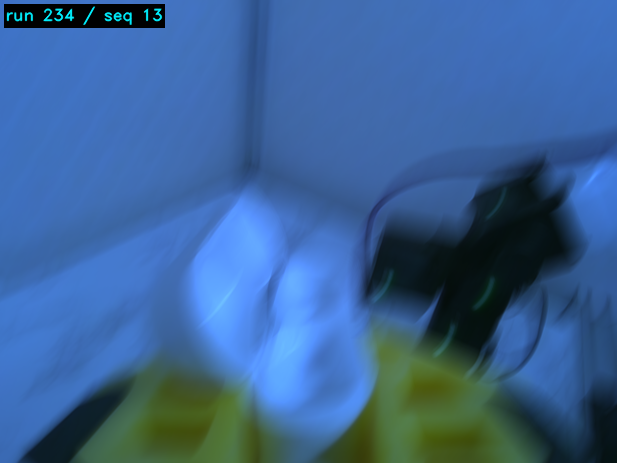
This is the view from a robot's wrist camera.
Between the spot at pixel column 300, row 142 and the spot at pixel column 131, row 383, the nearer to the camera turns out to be the spot at pixel column 131, row 383.
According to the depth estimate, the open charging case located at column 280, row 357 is 2.7 in from the camera.
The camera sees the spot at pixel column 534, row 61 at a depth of 22.1 in.
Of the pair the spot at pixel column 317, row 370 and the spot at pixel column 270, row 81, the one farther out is the spot at pixel column 270, row 81.
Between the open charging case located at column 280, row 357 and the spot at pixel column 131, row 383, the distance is 1.0 in.
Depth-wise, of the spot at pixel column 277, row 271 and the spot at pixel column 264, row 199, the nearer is the spot at pixel column 277, row 271.
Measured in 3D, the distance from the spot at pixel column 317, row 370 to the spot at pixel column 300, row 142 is 31.5 in.
